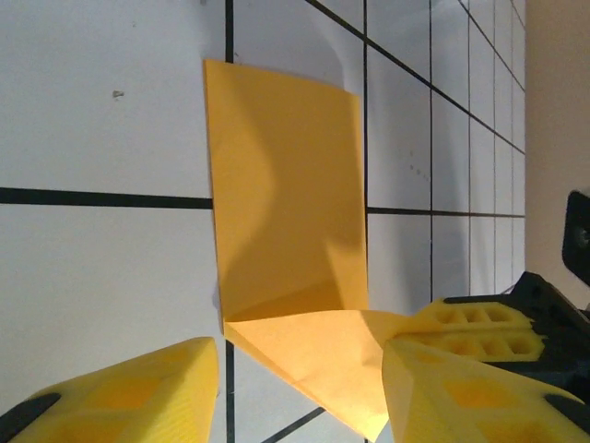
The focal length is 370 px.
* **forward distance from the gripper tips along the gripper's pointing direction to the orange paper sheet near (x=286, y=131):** 9.4 cm
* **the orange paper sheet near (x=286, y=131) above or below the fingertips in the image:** above
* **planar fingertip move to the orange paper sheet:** 0.5 cm left, 3.7 cm up
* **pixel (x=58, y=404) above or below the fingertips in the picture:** below
